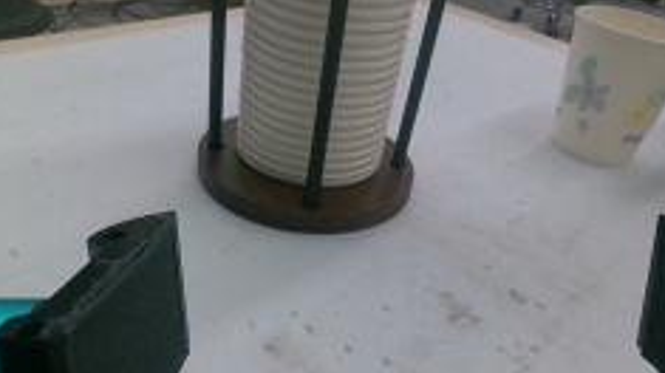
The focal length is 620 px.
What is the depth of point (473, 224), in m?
0.303
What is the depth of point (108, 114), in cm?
34.1
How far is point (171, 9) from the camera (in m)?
2.632
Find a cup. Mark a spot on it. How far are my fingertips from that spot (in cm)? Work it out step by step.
Where the fingertips would meet: pixel (412, 283), depth ~ 11.4 cm
Cup: pixel (623, 83), depth ~ 34.9 cm
Forward = object depth - fingertip depth = 34.9 - 11.4 = 23.5 cm
Right of the fingertips ~ 14.1 cm
Down from the fingertips ~ -9.9 cm
Total distance = sqrt(forward**2 + right**2 + down**2) = sqrt(23.5**2 + 14.1**2 + (-9.9)**2) = 29.1 cm
